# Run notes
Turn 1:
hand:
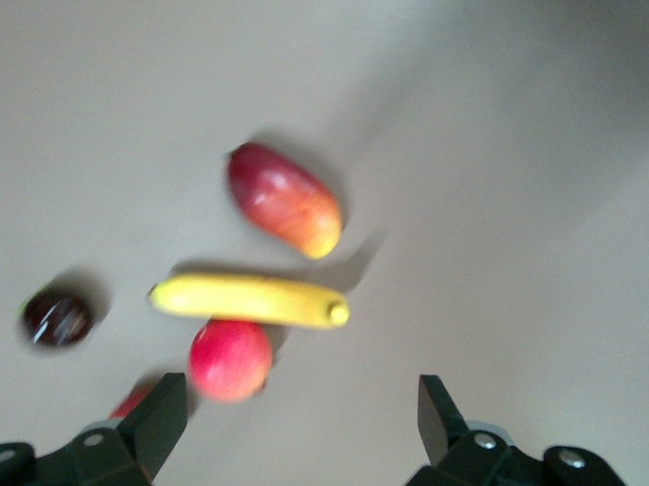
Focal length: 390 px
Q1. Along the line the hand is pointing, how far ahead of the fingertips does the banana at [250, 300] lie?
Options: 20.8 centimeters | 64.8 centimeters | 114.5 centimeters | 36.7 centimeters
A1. 20.8 centimeters

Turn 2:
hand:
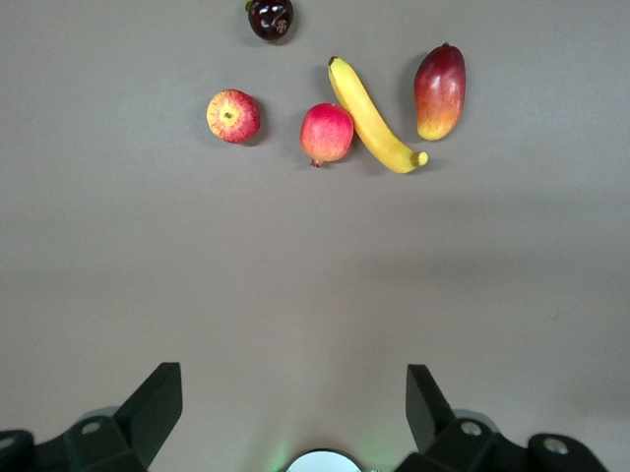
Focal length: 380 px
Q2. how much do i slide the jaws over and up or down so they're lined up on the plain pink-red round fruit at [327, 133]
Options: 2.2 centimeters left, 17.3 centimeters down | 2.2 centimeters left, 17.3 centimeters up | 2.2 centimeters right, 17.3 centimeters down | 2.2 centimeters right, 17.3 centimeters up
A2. 2.2 centimeters right, 17.3 centimeters up

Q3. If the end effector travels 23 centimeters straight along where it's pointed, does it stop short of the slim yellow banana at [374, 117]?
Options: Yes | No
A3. Yes

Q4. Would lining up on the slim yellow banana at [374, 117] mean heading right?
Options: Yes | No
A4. Yes

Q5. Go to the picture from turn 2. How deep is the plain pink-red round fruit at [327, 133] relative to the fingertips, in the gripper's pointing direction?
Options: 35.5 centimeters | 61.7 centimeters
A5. 35.5 centimeters

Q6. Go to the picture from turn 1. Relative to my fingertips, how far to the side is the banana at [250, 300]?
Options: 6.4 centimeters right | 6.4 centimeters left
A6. 6.4 centimeters left

